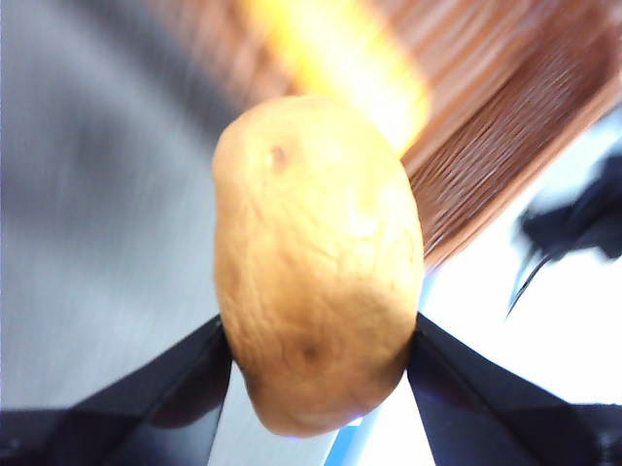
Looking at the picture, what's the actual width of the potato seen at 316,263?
5.4 centimeters
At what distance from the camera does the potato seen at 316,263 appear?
10.0 centimeters
